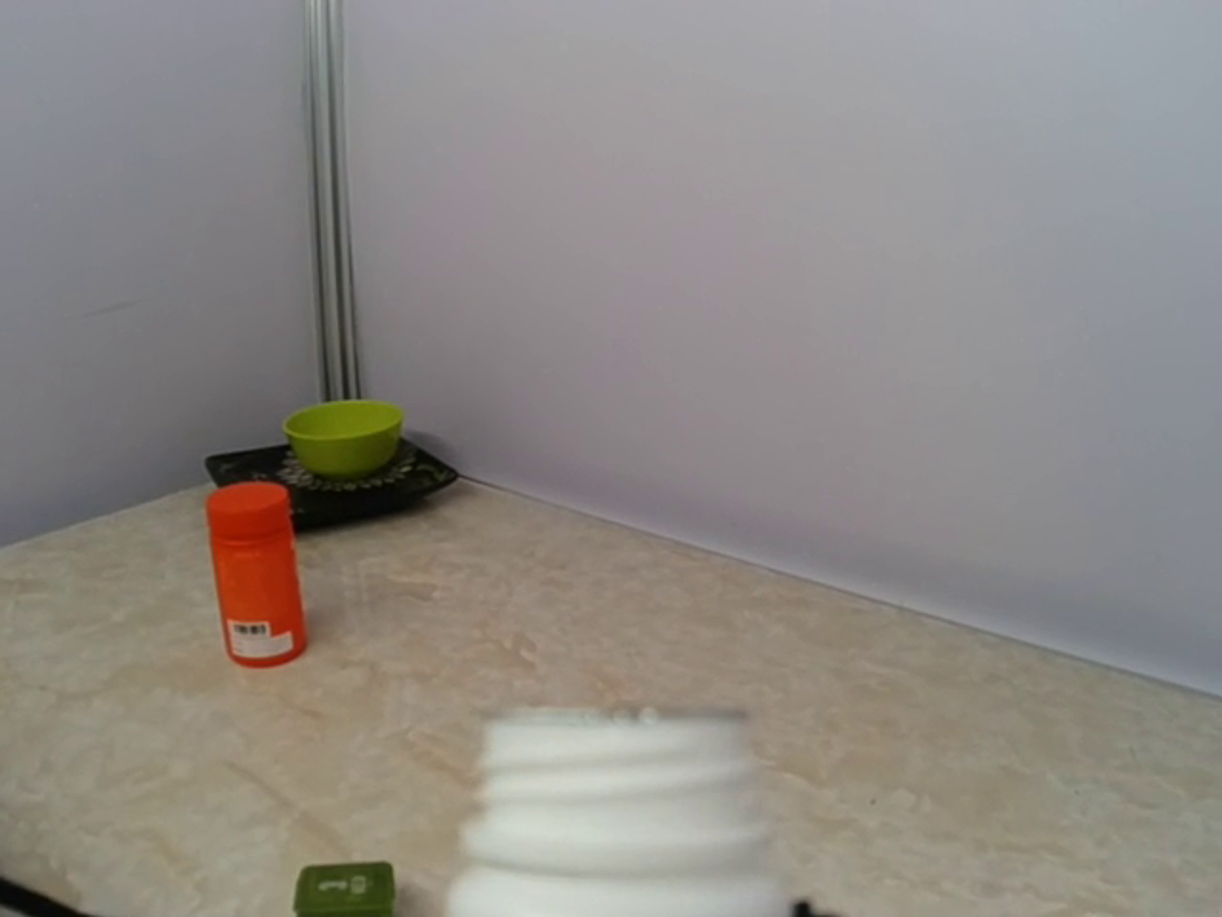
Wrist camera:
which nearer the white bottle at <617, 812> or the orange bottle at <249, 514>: the white bottle
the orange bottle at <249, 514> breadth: 4.9cm
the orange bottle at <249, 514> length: 11.5cm
